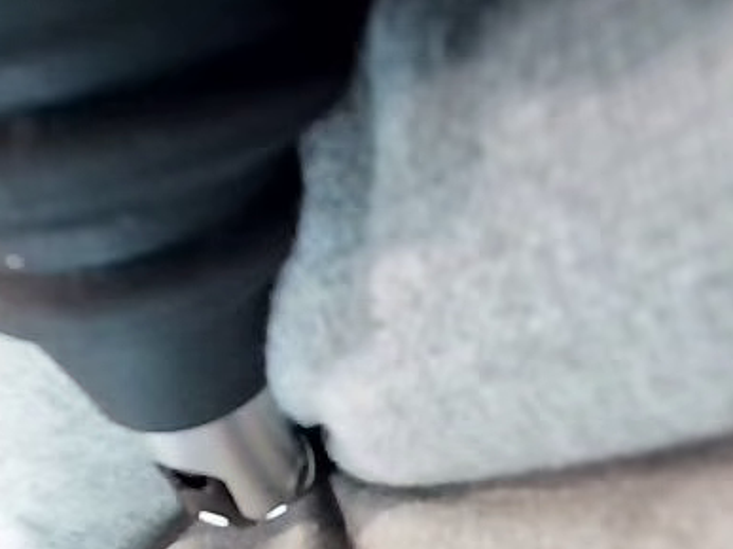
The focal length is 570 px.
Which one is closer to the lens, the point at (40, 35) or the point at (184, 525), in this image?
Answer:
The point at (40, 35).
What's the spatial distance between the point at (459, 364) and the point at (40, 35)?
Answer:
0.053 m.
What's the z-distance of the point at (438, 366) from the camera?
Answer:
0.065 m.
